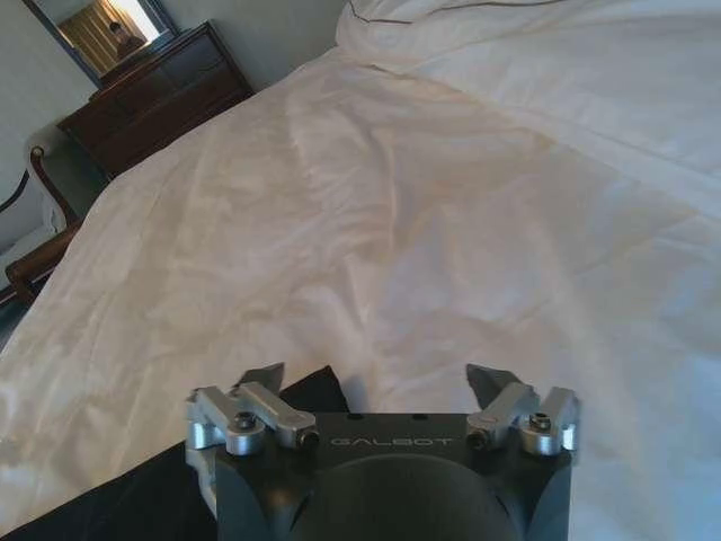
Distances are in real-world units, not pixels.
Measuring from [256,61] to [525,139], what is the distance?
3.218 m

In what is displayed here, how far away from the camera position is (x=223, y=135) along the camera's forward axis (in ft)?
4.070

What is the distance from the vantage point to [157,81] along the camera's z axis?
109.26 inches

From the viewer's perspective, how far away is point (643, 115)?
36.1 cm

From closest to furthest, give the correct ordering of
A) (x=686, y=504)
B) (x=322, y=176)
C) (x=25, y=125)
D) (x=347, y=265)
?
(x=686, y=504), (x=347, y=265), (x=322, y=176), (x=25, y=125)

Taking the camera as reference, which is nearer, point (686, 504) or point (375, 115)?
point (686, 504)

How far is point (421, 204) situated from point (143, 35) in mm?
3312

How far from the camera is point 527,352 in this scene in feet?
1.039

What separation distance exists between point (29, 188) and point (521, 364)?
3936mm

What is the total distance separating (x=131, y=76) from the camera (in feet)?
8.941

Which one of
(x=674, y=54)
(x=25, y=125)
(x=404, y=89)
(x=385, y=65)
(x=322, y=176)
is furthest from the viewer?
(x=25, y=125)

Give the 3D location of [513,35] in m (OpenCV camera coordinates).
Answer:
(0.193, -0.293, 0.534)

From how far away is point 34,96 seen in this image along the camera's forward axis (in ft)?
10.026

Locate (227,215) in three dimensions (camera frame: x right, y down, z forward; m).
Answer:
(-0.226, -0.105, 0.781)

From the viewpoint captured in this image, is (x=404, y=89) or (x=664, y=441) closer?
(x=664, y=441)

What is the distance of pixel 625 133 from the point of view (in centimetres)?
37.4

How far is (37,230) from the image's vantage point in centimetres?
320.1

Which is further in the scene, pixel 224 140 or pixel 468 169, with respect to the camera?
pixel 224 140

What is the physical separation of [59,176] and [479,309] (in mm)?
3181

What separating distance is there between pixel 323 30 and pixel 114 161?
1764mm

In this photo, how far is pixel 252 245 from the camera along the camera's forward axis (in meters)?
0.660

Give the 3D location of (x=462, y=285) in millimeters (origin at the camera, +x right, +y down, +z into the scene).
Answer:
(95, 9, 390)

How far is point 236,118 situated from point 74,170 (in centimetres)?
223.0
